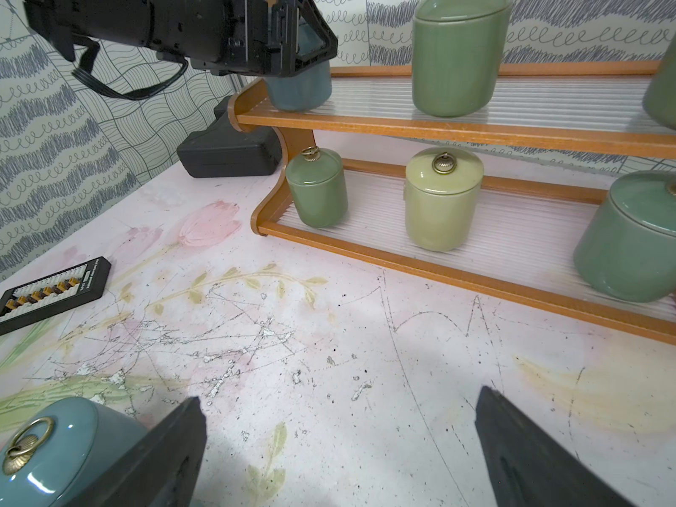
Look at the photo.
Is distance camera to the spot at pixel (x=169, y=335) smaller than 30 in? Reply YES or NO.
YES

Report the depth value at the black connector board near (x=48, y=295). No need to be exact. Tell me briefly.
That's 16 in.

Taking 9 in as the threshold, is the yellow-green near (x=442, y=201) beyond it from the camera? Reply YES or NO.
YES

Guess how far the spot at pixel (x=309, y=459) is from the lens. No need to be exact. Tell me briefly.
10 in or so.

